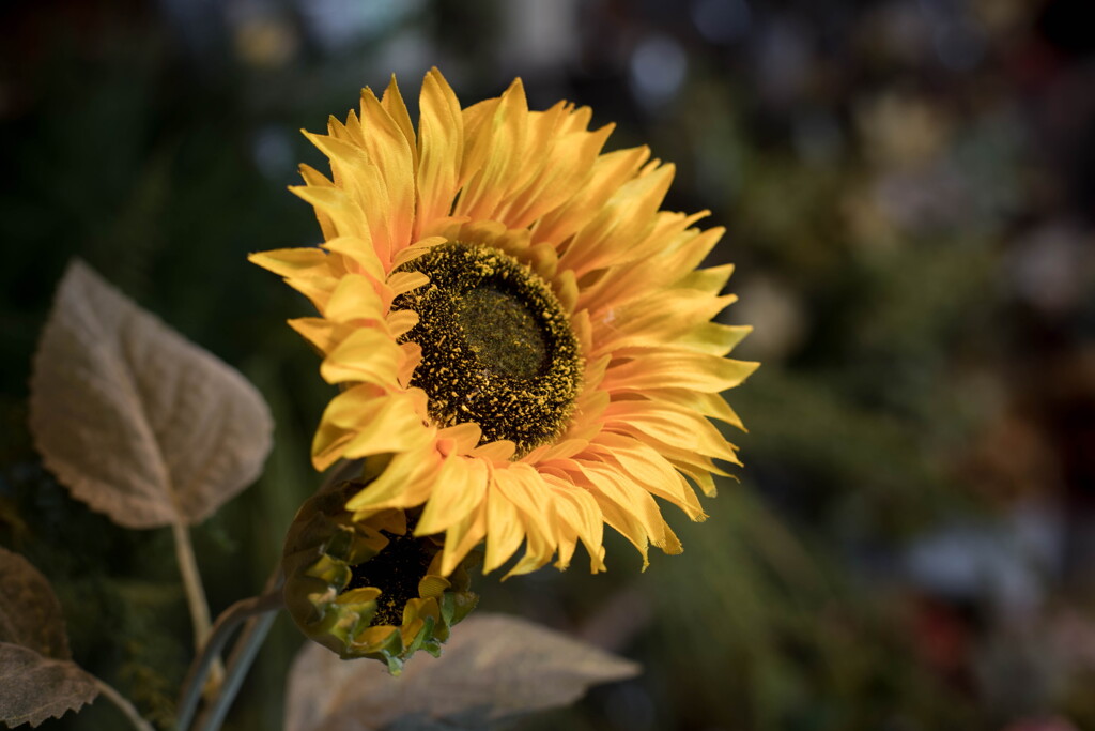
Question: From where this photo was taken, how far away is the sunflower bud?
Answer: 29.6 cm or so.

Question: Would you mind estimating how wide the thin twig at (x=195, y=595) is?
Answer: Around 0.6 cm across.

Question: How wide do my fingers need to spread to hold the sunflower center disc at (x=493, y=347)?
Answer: Something like 6.4 cm.

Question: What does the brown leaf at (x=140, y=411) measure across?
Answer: Looks like 8.4 cm.

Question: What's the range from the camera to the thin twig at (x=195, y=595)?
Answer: Roughly 36.3 cm.

